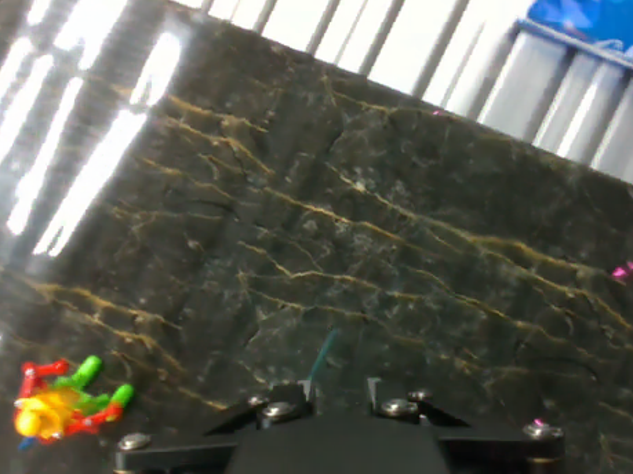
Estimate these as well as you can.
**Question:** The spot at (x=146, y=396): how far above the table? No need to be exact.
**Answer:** 0 mm.

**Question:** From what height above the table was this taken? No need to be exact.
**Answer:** 368 mm.

